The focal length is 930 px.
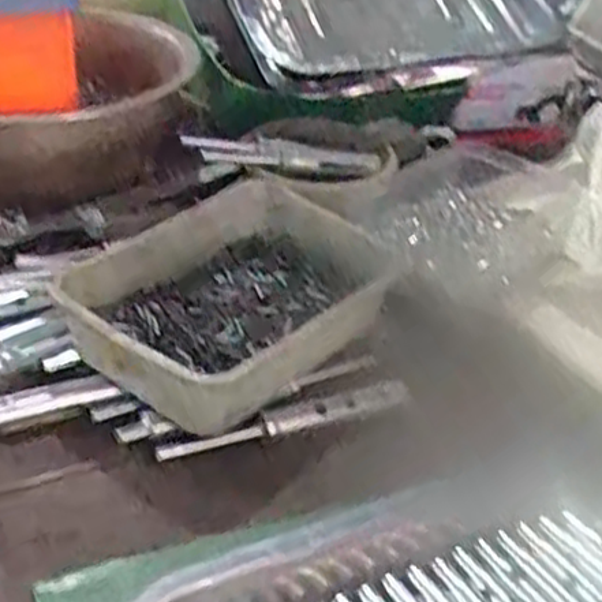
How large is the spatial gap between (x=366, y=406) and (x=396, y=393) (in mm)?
18

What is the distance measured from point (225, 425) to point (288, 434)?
0.038 m

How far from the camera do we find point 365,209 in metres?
0.654

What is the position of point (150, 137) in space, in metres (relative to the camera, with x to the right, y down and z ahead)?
(-0.112, -0.122, 0.686)

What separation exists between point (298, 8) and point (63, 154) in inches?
9.95

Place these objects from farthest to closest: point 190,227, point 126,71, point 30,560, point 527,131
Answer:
point 527,131, point 126,71, point 190,227, point 30,560

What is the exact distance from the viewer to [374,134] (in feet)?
2.560

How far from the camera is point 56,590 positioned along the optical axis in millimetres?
390

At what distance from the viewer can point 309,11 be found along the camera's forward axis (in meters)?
0.766

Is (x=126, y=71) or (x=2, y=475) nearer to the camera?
(x=2, y=475)

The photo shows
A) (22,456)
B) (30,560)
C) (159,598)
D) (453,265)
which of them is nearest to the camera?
(159,598)

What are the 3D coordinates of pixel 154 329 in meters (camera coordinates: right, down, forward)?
(-0.082, 0.016, 0.516)

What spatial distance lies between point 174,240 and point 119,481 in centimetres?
15.3

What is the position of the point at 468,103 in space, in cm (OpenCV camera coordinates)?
(14.1, -16.7, 78.8)

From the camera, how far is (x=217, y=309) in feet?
1.829

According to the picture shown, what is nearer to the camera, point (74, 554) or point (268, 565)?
point (268, 565)

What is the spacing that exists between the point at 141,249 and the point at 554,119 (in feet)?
1.530

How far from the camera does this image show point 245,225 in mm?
589

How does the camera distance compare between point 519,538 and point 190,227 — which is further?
point 190,227

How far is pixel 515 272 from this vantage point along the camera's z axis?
2.085 ft

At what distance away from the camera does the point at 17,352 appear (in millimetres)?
507

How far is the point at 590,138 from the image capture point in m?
0.726

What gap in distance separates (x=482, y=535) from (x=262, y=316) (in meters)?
0.191
